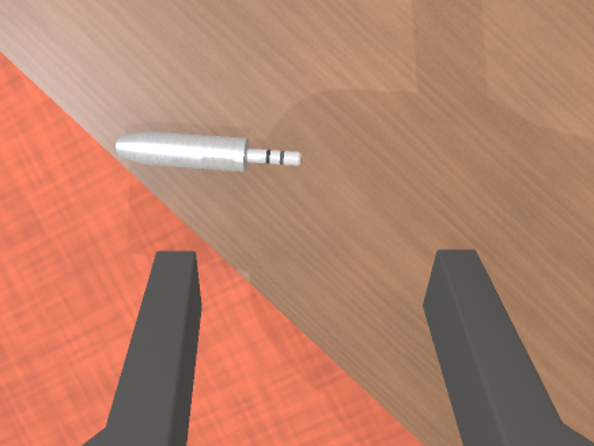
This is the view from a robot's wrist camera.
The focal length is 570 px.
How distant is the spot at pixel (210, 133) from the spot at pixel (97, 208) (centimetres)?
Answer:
3.8cm
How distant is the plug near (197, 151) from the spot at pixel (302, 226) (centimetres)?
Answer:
3.4cm
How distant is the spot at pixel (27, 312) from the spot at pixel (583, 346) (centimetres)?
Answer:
15.0cm
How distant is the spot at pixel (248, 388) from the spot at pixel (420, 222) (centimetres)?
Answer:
6.5cm
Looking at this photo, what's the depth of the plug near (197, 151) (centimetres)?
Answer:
14.1cm
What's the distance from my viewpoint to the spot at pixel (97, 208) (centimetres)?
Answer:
15.3cm
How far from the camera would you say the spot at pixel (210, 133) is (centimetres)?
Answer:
14.9cm
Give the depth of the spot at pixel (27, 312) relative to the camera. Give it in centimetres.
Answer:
15.8cm
